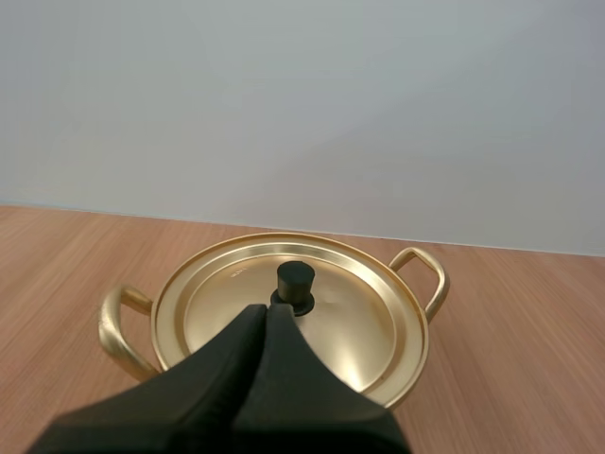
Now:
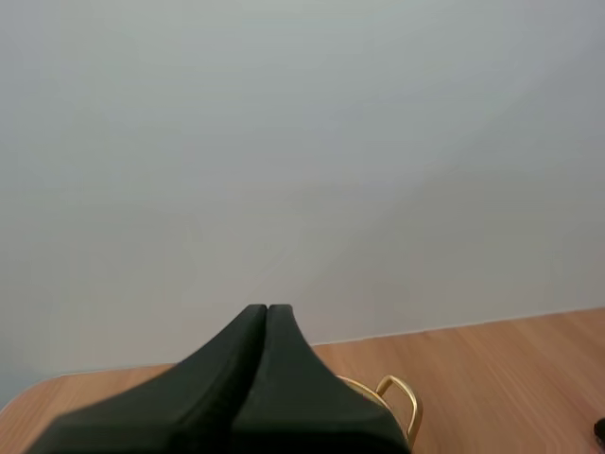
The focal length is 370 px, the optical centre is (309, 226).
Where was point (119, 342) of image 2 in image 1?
[85, 178]
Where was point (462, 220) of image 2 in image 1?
[522, 113]
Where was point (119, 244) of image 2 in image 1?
[100, 42]
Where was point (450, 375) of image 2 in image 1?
[463, 287]
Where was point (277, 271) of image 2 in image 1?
[289, 127]
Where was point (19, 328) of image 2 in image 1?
out of view
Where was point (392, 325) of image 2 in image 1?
[405, 228]
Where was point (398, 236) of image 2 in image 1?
[442, 116]
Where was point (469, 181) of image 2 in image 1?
[547, 60]
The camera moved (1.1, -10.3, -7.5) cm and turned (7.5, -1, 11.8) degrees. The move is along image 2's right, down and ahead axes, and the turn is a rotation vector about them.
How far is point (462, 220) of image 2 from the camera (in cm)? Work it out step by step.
Same point in image 1: (522, 113)
Lens distortion: small
With the camera's turn undone = (522, 113) rotated by (-7.5, 1, -11.8) degrees = (500, 123)
Parallax in y = 123 - 220 = -97 px
Pixels from centre = 123 - 226 = -103 px
Depth = (focal length * move down - pixels from centre * move ahead) / parallax = (370 * (-10.3) - (-103) * (-7.5)) / (-97) = (-3811 - 772.5) / (-97) = -4583.5 / (-97) = 47.3 cm
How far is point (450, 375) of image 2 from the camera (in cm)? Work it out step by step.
Same point in image 1: (463, 287)
Lens distortion: small
With the camera's turn undone = (463, 287) rotated by (-7.5, 1, -11.8) degrees = (489, 303)
Parallax in y = 303 - 375 = -72 px
Pixels from centre = 303 - 226 = 77 px
Depth = (focal length * move down - pixels from centre * move ahead) / parallax = (370 * (-10.3) - 77 * (-7.5)) / (-72) = (-3811 - (-577.5)) / (-72) = -3233.5 / (-72) = 44.9 cm
